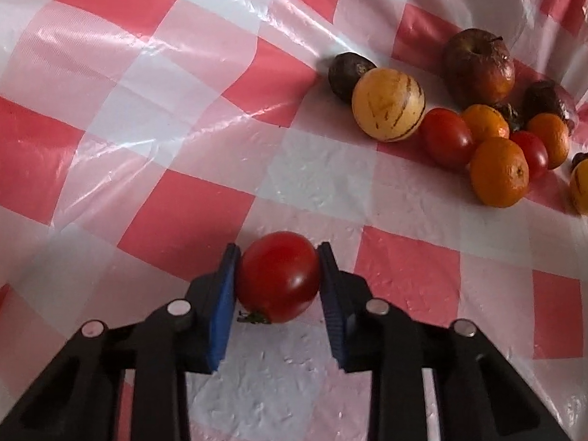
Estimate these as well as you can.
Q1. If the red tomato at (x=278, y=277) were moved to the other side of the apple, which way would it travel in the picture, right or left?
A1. Right

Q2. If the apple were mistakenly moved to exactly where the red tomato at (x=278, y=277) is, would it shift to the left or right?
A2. Left

